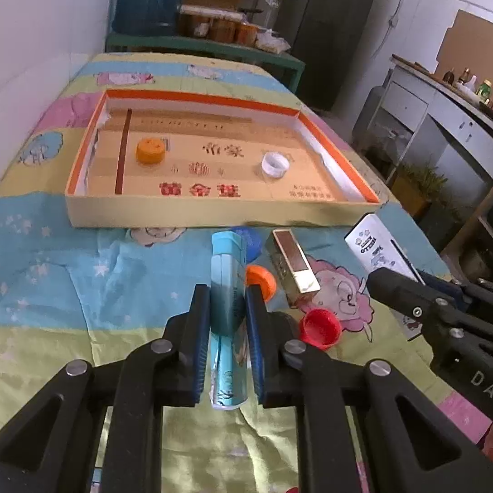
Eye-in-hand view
The real-world distance between the orange lid at pixel (151, 150) and the shallow orange-rimmed cardboard tray at pixel (214, 205) is approximately four inches.
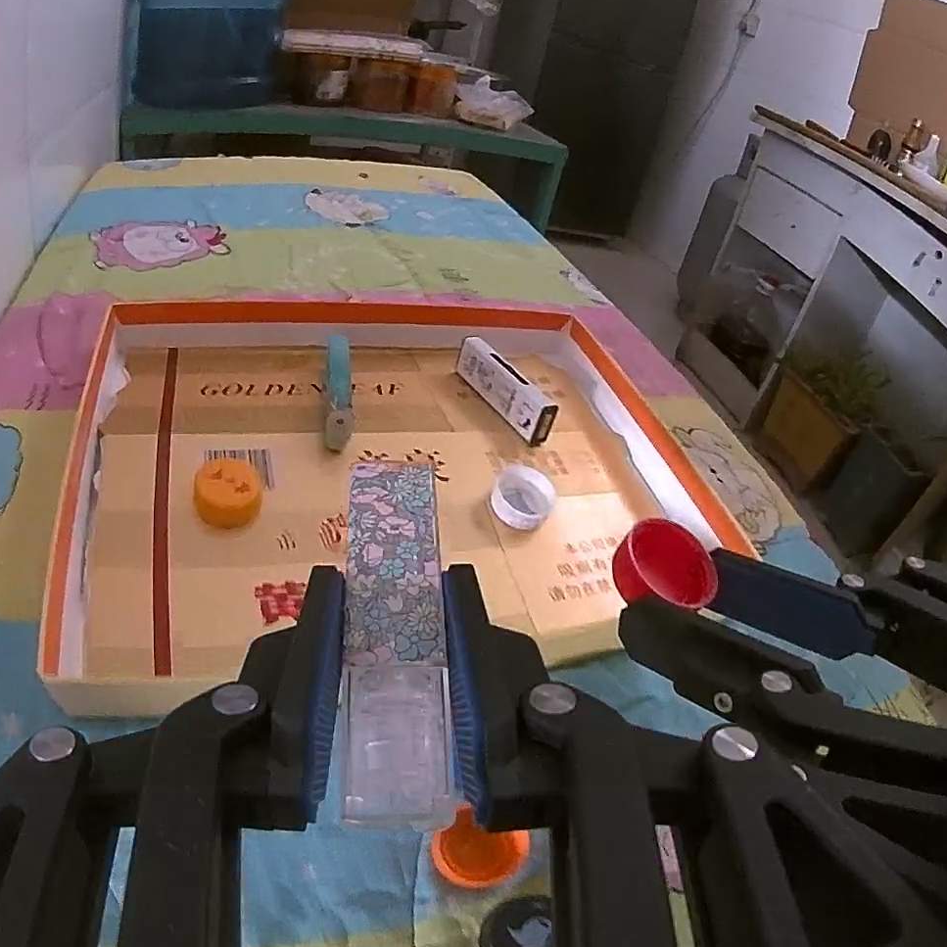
The real-world distance between the orange cap at pixel (227, 491) and the orange-rimmed cardboard tray at pixel (80, 430) is approximately three inches.
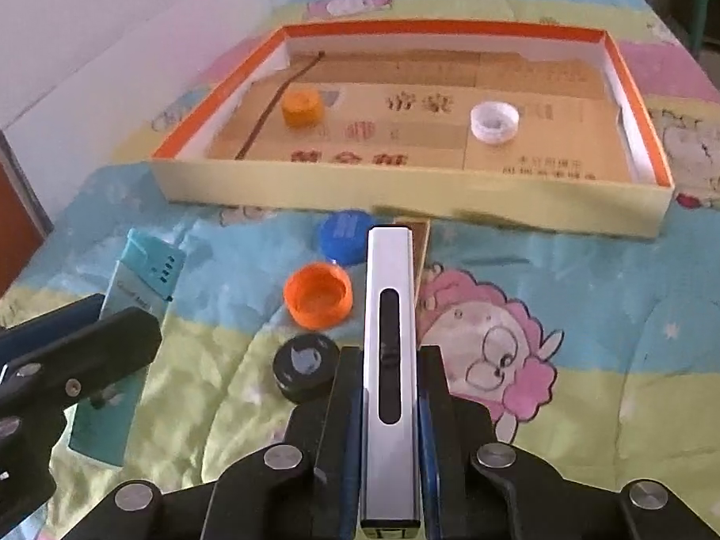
The real-world distance between the tray at pixel (403, 188) and the white lighter at pixel (393, 350) is approximately six inches.
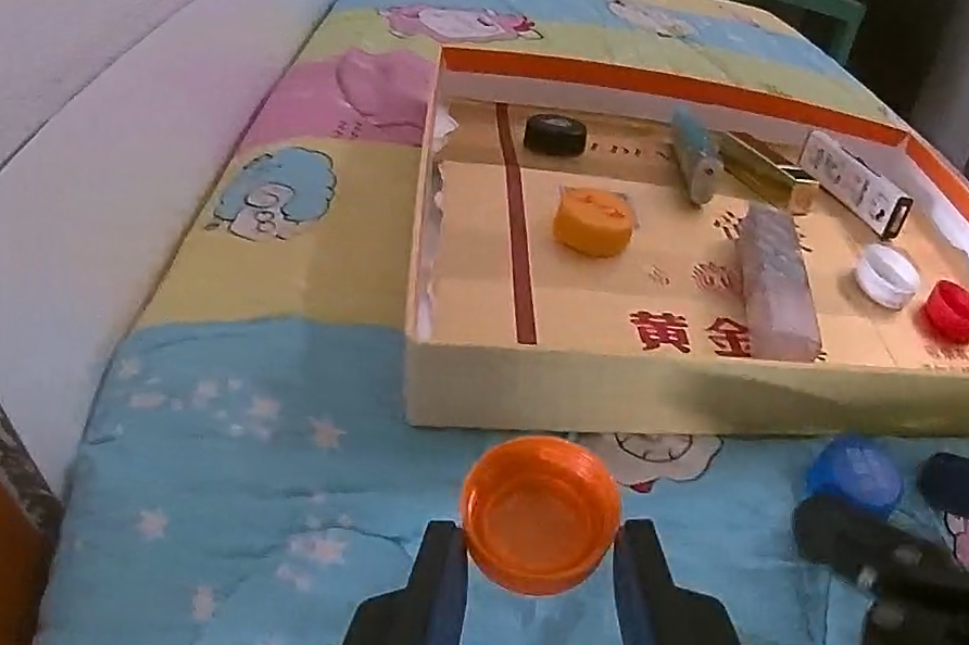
The real-world distance between the yellow-orange cap at pixel (592, 218) and the blue cap at pixel (856, 473) is approximately five inches.
